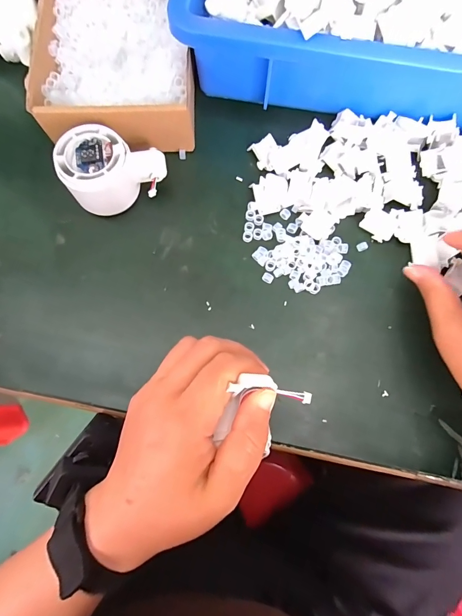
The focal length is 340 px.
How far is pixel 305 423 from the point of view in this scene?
26.6 cm

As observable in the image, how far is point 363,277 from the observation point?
0.970 ft

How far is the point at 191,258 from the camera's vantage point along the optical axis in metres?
0.300

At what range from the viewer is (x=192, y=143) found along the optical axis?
0.326 metres

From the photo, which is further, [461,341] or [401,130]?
[401,130]

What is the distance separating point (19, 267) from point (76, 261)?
1.83 inches

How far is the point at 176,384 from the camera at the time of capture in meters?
0.198

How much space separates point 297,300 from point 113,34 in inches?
12.34

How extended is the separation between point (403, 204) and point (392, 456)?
215 mm

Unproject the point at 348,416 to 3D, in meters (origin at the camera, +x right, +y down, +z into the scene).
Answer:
(0.092, 0.084, 0.268)

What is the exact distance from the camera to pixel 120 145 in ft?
0.890

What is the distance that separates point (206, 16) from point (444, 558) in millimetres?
576

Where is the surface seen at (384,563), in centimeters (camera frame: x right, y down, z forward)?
(17.9, 29.7, 40.7)

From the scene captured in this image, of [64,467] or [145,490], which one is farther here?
[64,467]

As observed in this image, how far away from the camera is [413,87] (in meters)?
0.299

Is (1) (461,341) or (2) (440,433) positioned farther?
(2) (440,433)

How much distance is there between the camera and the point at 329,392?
27.4 cm

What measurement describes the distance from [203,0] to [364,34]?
130 millimetres

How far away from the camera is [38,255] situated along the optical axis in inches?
11.67

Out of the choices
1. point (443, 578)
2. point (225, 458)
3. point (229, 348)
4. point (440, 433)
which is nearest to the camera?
point (225, 458)

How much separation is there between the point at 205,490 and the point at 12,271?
24.2cm

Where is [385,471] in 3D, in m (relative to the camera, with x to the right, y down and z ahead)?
(0.116, 0.122, 0.259)

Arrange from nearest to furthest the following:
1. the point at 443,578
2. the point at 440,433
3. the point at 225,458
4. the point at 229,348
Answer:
1. the point at 225,458
2. the point at 229,348
3. the point at 440,433
4. the point at 443,578
